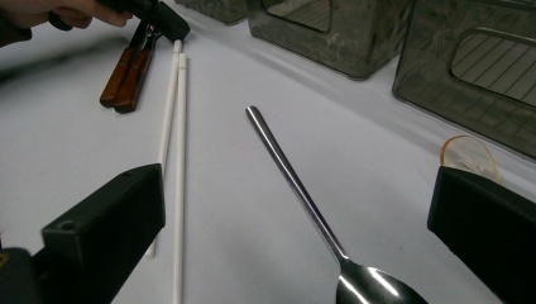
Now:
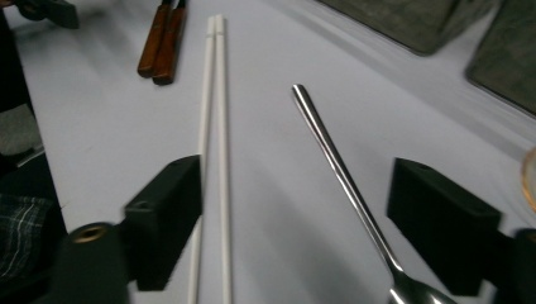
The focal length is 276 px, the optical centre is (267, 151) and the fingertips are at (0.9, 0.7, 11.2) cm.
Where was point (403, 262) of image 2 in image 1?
[349, 251]
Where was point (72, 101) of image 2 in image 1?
[30, 129]
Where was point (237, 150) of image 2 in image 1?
[193, 164]
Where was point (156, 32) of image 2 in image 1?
[121, 68]
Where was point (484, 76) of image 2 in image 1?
[407, 93]
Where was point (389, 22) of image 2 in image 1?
[330, 56]
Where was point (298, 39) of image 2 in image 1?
[254, 72]
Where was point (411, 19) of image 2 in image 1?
[346, 53]
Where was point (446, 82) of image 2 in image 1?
[379, 100]
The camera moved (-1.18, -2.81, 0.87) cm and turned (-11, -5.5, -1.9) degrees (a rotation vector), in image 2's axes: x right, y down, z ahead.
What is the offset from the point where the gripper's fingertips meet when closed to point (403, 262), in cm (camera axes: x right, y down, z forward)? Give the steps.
Same point in image 1: (349, 251)
Lens distortion: small
Corrected for the turn = (349, 251) rotated by (11, 5.5, 1.9) degrees = (371, 199)
Parallax in y = 199 - 262 = -63 px
Pixels from centre = 199 - 151 = 48 px
Depth = (focal length * move down - pixels from centre * move ahead) / parallax = (276 * (-2.81) - 48 * 0.87) / (-63) = (-775.56 - 41.76) / (-63) = -817.32 / (-63) = 13.0 cm
Right of the camera = (x - centre x) * depth / focal length = (403 - 267) * 13.0 / 276 = 6.4 cm
Down from the camera = (y - centre y) * depth / focal length = (262 - 151) * 13.0 / 276 = 5.2 cm
From the fingertips = (right, down, depth) - fingertips = (6.4, 5.2, 13.0) - (0.9, 0.7, 11.2) = (5.5, 4.5, 1.8) cm
If I closed now, would that point be between the fingertips? no
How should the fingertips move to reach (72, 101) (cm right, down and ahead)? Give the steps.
Same point in image 1: (30, 129)
Lens distortion: small
Corrected for the turn = (30, 129) rotated by (11, 5.5, 1.9) degrees = (67, 71)
Parallax in y = 71 - 101 = -30 px
Pixels from centre = 71 - 151 = -80 px
Depth = (focal length * move down - pixels from centre * move ahead) / parallax = (276 * (-2.81) - (-80) * 0.87) / (-30) = (-775.56 - (-69.6)) / (-30) = -705.96 / (-30) = 23.5 cm
Right of the camera ~ -16.8 cm
Down from the camera ~ -4.3 cm
From the fingertips = (right, down, depth) - fingertips = (-16.8, -4.3, 23.5) - (0.9, 0.7, 11.2) = (-17.7, -5.0, 12.3) cm
If I closed now, would that point be between the fingertips? no
